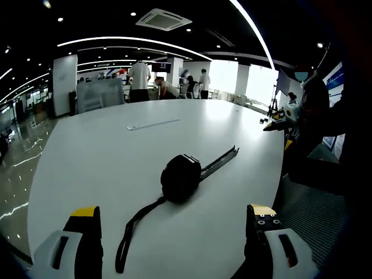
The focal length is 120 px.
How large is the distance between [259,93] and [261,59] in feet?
5.37

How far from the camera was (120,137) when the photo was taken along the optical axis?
1.445 ft

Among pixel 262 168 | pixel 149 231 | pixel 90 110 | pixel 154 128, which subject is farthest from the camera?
pixel 90 110

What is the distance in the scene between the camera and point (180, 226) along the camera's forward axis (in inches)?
7.32

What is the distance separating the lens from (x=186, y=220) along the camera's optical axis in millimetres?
197

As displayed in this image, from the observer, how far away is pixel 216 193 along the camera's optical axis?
257 millimetres

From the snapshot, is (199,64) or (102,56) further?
(199,64)

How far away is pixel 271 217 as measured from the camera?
0.07 metres

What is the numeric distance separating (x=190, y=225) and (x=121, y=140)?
14.42 inches

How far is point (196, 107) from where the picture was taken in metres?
1.00

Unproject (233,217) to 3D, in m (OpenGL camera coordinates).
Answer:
(0.109, -0.142, -0.203)

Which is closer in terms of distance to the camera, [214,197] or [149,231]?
[149,231]

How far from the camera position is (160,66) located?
10.763ft

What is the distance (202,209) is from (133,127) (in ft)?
1.51

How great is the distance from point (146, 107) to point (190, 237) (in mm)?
868

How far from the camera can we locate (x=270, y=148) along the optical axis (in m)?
0.49

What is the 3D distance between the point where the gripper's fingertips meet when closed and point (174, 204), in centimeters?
12.5

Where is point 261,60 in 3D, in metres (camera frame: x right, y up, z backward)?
(3.653, 3.901, -3.594)

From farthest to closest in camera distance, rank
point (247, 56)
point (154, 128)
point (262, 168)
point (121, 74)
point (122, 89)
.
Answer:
point (121, 74), point (247, 56), point (122, 89), point (154, 128), point (262, 168)

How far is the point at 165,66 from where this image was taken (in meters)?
3.29

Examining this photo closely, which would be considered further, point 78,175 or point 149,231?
point 78,175

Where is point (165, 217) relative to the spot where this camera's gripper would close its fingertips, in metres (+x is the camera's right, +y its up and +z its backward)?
(-0.031, -0.070, -0.084)

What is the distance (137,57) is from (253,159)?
287.81 inches

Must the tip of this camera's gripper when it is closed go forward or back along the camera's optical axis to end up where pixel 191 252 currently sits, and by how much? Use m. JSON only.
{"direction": "forward", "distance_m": 0.028}

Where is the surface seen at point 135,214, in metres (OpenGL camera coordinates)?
(-0.080, -0.121, -0.187)

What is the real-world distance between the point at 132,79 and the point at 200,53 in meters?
4.58

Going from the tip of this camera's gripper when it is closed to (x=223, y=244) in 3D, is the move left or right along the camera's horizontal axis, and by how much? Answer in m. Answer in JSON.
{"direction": "right", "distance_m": 0.071}
